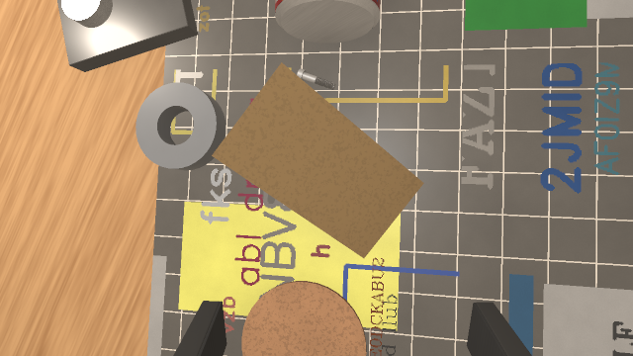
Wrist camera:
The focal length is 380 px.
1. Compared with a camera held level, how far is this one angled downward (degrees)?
80
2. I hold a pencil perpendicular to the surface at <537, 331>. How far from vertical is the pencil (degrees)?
0
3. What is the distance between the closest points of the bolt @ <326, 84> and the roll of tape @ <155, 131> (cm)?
6.8
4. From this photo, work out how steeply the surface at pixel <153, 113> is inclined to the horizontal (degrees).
1
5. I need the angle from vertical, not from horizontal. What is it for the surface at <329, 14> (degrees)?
0
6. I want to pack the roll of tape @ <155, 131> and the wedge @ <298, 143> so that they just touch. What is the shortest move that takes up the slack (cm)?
2.9
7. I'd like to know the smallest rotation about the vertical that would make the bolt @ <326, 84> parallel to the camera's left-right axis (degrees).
22
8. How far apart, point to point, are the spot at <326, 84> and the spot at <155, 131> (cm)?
14.3
